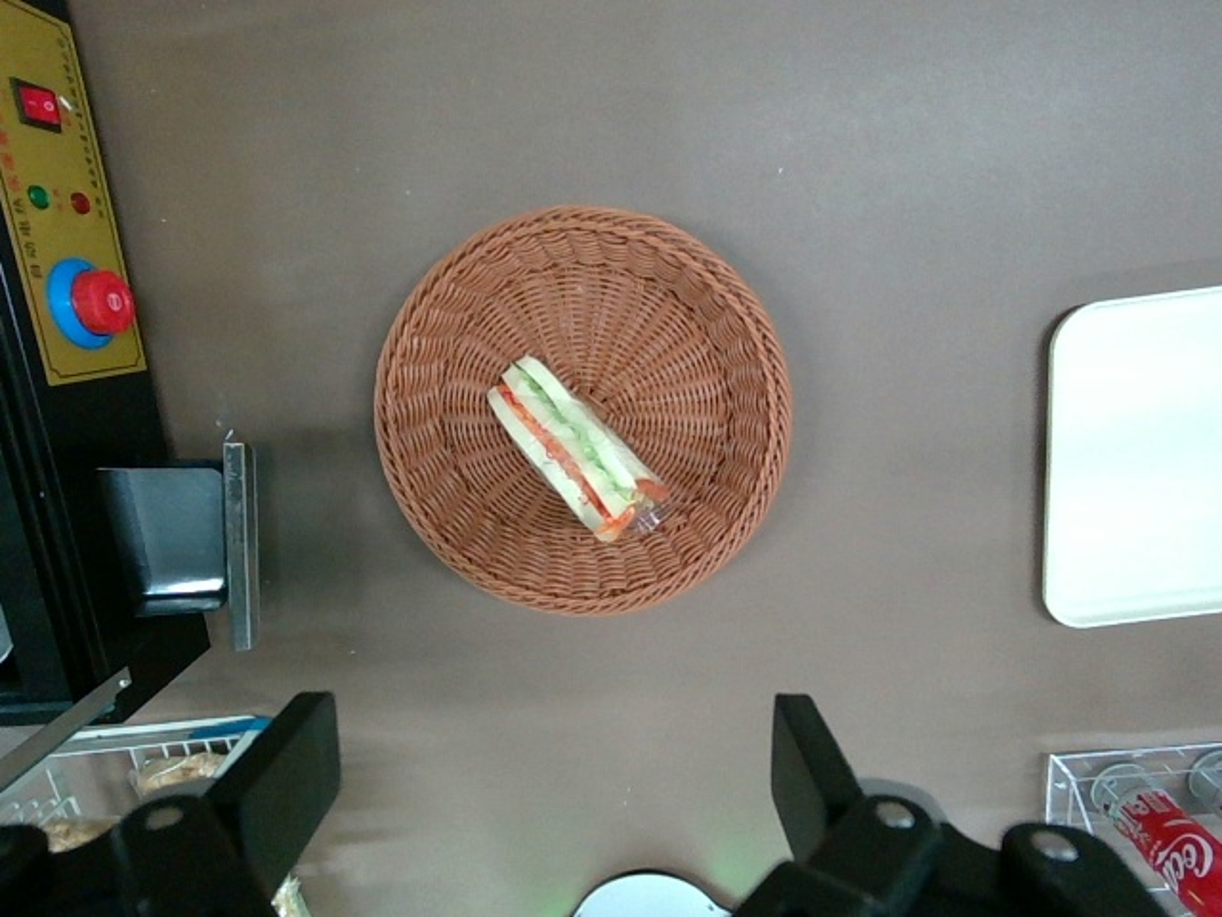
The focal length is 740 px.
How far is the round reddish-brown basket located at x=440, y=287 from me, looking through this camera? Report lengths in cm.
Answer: Estimated at 50.1 centimetres.
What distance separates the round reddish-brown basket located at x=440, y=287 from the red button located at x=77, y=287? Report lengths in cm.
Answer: Around 23.2 centimetres, point to point.
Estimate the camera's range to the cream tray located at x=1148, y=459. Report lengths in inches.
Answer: 22.6 inches.
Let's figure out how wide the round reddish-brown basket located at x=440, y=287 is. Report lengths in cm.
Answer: 29.2 centimetres, roughly.
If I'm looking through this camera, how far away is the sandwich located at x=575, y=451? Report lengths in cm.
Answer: About 49.0 centimetres from the camera.
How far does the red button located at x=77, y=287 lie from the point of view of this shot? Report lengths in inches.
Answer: Depth: 18.8 inches.
